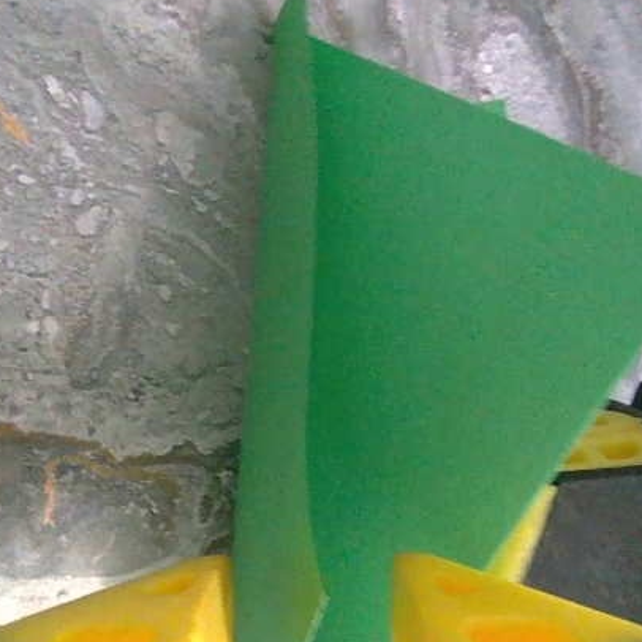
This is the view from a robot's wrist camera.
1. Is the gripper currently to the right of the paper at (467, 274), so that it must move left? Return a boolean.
false
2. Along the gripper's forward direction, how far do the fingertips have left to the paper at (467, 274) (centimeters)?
2.0 cm
